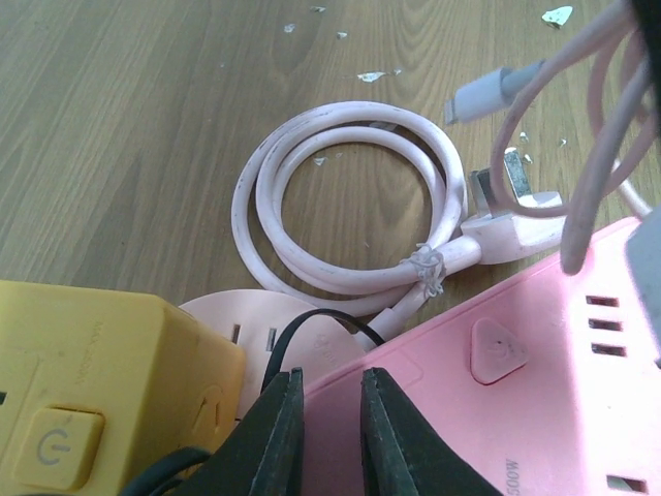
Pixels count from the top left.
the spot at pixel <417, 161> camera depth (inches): 7.3
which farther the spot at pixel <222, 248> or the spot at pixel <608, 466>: spot at pixel <222, 248>
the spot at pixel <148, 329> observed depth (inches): 3.1
